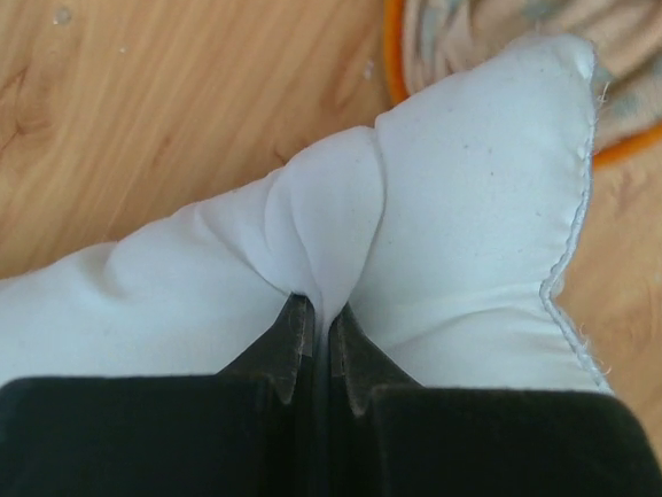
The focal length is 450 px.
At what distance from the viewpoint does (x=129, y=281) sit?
0.606 feet

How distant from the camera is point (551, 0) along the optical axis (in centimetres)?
20.5

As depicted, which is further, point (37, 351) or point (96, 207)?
point (96, 207)

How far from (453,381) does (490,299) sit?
3.1cm

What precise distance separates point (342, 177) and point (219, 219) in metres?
0.051

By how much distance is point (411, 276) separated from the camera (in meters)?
0.150

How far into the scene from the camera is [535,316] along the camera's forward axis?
15.2 centimetres

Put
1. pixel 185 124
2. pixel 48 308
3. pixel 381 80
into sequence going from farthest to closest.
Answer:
1. pixel 185 124
2. pixel 381 80
3. pixel 48 308

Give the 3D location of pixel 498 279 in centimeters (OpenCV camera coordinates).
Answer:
(5.6, 1.0, 15.1)

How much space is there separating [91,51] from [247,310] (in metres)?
0.239

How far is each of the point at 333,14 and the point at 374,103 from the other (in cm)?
5.6

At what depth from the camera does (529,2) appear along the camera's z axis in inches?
8.14

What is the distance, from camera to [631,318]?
0.234 m

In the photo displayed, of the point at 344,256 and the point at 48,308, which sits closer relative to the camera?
the point at 344,256

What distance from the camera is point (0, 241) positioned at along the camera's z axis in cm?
33.2

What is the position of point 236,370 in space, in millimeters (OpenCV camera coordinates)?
(-17, 22, 82)

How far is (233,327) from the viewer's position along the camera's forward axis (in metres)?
0.164

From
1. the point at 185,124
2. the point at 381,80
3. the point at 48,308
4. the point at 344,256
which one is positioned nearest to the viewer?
the point at 344,256

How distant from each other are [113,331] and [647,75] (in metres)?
0.256

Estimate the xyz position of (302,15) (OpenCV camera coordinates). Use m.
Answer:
(-0.016, -0.134, 0.255)

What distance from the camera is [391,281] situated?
0.491 ft

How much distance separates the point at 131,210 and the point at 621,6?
0.966 feet

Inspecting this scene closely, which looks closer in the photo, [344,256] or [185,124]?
[344,256]
